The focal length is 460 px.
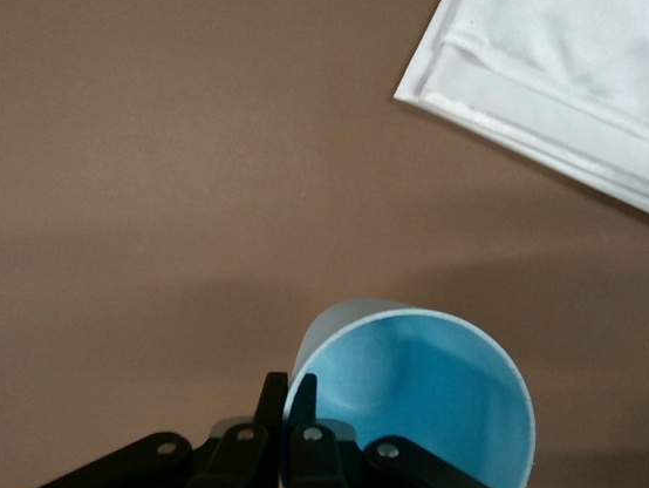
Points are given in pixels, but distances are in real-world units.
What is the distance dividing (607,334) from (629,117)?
14.5 cm

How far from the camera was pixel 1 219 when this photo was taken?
13.62 inches

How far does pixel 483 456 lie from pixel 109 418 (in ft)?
1.027

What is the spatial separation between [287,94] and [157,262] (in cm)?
15.6

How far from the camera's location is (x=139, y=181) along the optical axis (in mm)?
331

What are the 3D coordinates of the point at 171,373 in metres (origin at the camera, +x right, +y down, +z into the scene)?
(-0.119, 0.100, 0.350)

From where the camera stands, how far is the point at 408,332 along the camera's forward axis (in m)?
0.210

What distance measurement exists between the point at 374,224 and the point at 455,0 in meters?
0.154

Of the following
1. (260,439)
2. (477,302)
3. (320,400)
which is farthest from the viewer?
(477,302)

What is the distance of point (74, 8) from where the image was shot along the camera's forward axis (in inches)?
12.49

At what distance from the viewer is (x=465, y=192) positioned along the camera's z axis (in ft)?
1.017

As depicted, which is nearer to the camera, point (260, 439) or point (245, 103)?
point (260, 439)

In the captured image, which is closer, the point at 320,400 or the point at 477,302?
the point at 320,400

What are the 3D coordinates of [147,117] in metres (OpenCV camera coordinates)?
(-0.128, -0.091, 0.324)

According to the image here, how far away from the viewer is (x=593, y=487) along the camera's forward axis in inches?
13.04

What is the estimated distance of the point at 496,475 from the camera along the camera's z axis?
0.149 metres

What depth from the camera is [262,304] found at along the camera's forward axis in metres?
0.335

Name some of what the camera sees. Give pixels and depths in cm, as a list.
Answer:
- blue cup (427,394): 19.6 cm
